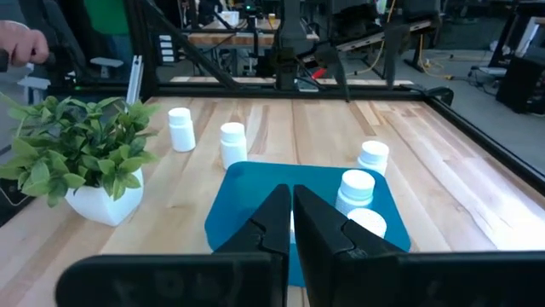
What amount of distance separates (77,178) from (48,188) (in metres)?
0.03

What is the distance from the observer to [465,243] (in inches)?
12.72

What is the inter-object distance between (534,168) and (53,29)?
39.46 inches

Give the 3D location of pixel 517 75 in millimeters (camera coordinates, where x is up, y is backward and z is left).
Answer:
(794, -2872, -2589)

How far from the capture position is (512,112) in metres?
2.84

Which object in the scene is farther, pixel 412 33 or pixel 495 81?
pixel 495 81

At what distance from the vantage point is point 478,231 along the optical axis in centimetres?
33.9

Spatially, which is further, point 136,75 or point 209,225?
point 136,75

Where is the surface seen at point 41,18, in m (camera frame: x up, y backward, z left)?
(0.300, -0.619, 0.517)

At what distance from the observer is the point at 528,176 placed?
0.42m

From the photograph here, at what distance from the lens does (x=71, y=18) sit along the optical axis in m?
2.37

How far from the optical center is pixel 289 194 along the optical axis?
9.5 centimetres

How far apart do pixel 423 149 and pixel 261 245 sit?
53.2 cm

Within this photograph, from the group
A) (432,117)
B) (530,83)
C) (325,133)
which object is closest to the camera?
(325,133)

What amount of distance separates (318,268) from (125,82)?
0.86 m

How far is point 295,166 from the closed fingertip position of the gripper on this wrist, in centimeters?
22.4

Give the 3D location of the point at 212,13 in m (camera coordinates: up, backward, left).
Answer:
(0.962, -1.921, 0.404)

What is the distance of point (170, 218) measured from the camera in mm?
354

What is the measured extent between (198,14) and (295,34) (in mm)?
1531

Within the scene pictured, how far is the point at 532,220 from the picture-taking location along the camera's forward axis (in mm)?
356

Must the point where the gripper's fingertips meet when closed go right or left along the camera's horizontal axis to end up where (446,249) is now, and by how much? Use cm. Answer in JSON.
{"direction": "right", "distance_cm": 19.3}

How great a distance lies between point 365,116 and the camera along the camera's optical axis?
0.64m

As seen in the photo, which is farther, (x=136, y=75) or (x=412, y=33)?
(x=136, y=75)

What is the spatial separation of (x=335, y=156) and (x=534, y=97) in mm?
3398

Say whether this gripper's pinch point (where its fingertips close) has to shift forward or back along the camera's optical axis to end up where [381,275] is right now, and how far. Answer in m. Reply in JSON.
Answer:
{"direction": "back", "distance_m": 0.066}

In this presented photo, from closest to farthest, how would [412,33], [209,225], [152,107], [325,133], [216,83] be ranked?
[209,225] → [152,107] → [412,33] → [325,133] → [216,83]

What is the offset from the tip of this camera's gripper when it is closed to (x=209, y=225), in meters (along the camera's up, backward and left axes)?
(-0.051, -0.152, 0.068)
